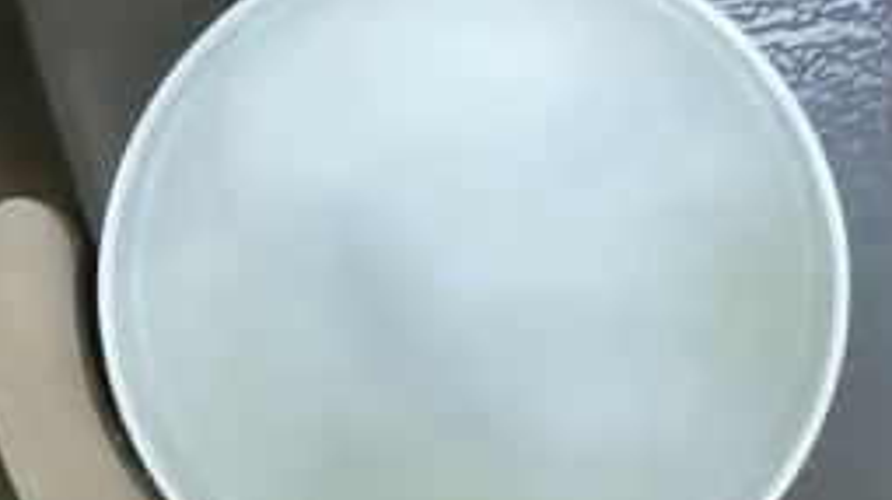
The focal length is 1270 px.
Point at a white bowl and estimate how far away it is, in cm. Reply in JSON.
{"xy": [470, 284], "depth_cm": 22.2}
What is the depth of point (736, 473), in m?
0.198
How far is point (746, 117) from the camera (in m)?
0.189
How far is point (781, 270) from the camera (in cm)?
19.6
